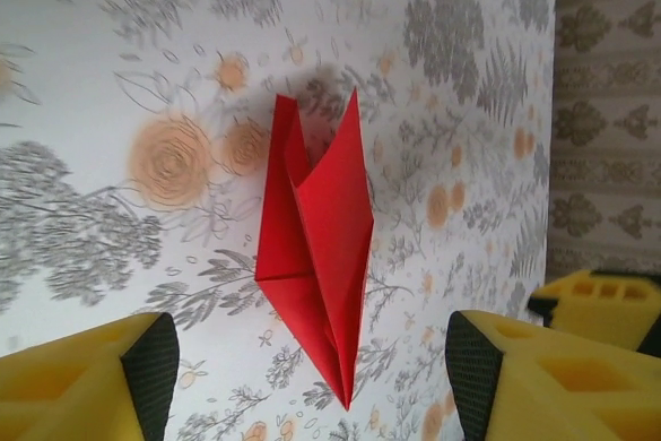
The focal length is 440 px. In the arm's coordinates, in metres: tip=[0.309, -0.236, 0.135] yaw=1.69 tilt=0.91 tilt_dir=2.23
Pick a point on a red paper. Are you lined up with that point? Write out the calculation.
Red paper: pixel (315, 234)
Where the gripper would land, going straight down: (90, 253)
Error right in the image: about 0.103 m
Error up in the image: about -0.004 m
Image right, in the arm's axes = (cos(yaw), sin(yaw)) = (cos(1.69), sin(1.69)) = (-0.119, 0.993)
Image up, in the arm's axes = (-sin(yaw), cos(yaw)) = (-0.993, -0.119)
Move = error right * image right + error up * image up = 0.103 * (-0.119, 0.993) + (-0.004) * (-0.993, -0.119) = (-0.008, 0.103) m
New position = tip + move = (0.309, -0.236) + (-0.008, 0.103) = (0.301, -0.133) m
Length of the move = sqrt((-0.008)^2 + 0.103^2) = 0.103 m
Lined up (within 0.02 m)? 0.103 >= 0.02, so no
